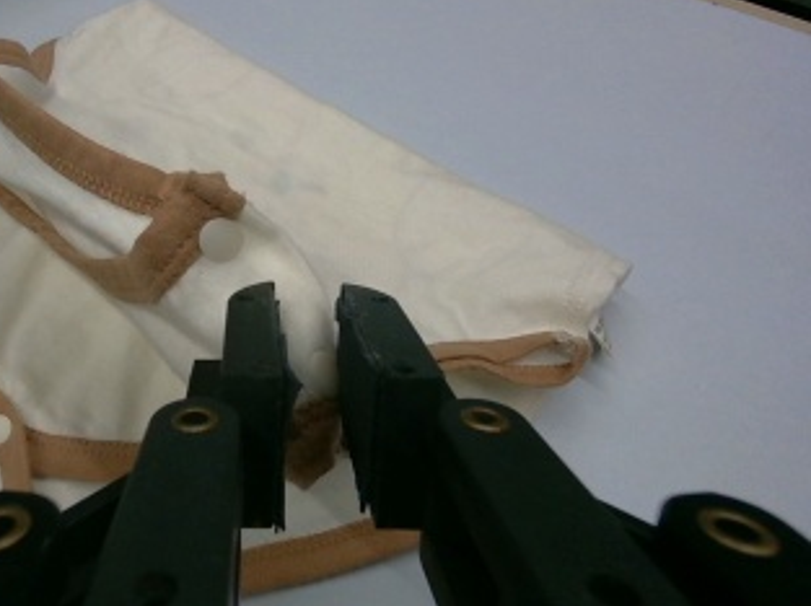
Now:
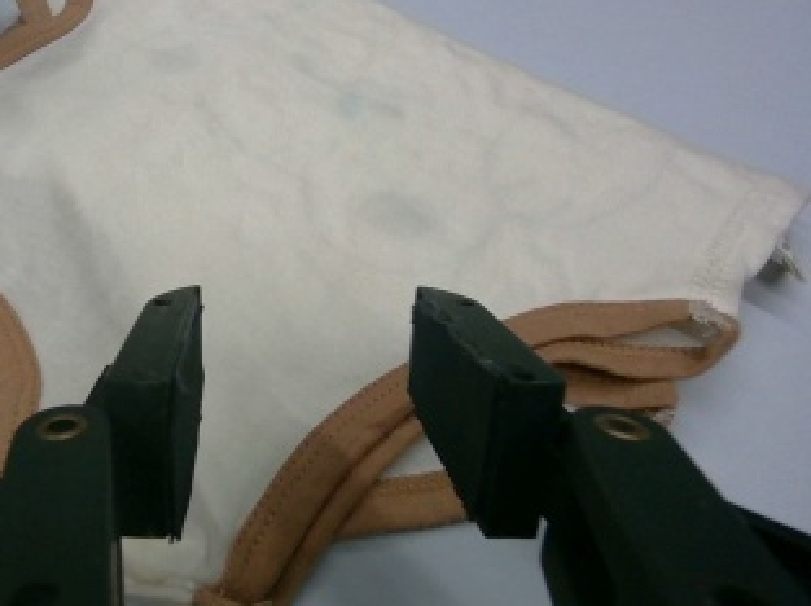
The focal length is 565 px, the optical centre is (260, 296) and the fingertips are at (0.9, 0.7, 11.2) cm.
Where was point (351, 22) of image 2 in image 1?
[282, 102]
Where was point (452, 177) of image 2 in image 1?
[367, 241]
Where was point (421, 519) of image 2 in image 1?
[305, 574]
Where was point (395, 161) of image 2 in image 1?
[321, 229]
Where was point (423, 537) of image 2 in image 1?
[304, 590]
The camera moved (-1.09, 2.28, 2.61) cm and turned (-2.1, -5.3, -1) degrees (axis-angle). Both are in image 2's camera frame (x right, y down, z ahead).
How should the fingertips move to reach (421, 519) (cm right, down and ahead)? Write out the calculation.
Same point in image 1: (305, 574)
Lens distortion: small
With the camera's turn undone = (305, 574) rotated by (2.1, 5.3, 1) degrees = (352, 553)
Disparity in x = 352 − 421 = -69 px
Pixels from centre = 352 − 260 = 92 px
Depth = (focal length × move right − pixels from centre × move ahead) ÷ disparity = (565 × (-1.09) − 92 × 2.61) ÷ (-69) = (-615.85 − 240.12) ÷ (-69) = -855.97 ÷ (-69) = 12.4 cm
Right of the camera = (x − centre x) × depth ÷ focal length = (421 − 260) × 12.4 ÷ 565 = 3.5 cm
Down from the camera = (y − centre y) × depth ÷ focal length = (519 − 296) × 12.4 ÷ 565 = 4.9 cm
Offset = (right, down, depth) − fingertips = (3.5, 4.9, 12.4) − (0.9, 0.7, 11.2) = (2.6, 4.2, 1.2) cm
If I closed now, would that point be between the fingertips? no
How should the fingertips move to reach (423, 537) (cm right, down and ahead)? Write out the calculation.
Same point in image 1: (304, 590)
Lens distortion: small
With the camera's turn undone = (304, 590) rotated by (2.1, 5.3, 1) degrees = (351, 568)
Disparity in x = 351 − 423 = -72 px
Pixels from centre = 351 − 260 = 91 px
Depth = (focal length × move right − pixels from centre × move ahead) ÷ disparity = (565 × (-1.09) − 91 × 2.61) ÷ (-72) = (-615.85 − 237.51) ÷ (-72) = -853.36 ÷ (-72) = 11.9 cm
Right of the camera = (x − centre x) × depth ÷ focal length = (423 − 260) × 11.9 ÷ 565 = 3.4 cm
Down from the camera = (y − centre y) × depth ÷ focal length = (537 − 296) × 11.9 ÷ 565 = 5.1 cm
Offset = (right, down, depth) − fingertips = (3.4, 5.1, 11.9) − (0.9, 0.7, 11.2) = (2.5, 4.4, 0.7) cm
If I closed now, would that point be between the fingertips? no
